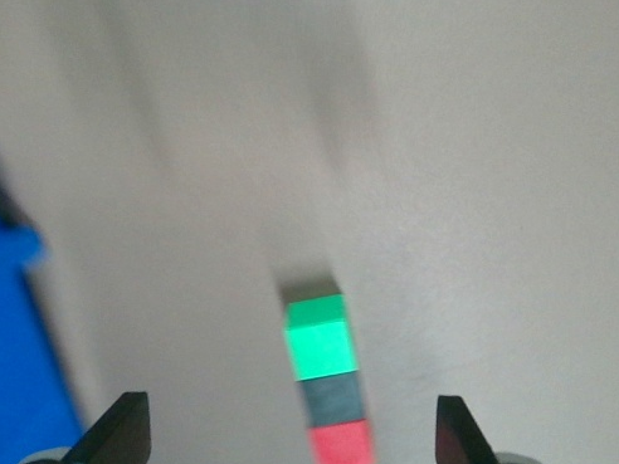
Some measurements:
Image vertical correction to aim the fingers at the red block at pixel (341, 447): Down
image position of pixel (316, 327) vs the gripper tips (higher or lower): Higher
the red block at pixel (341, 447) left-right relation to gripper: Right
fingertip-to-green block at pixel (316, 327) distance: 11cm
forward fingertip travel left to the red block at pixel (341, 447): 13cm
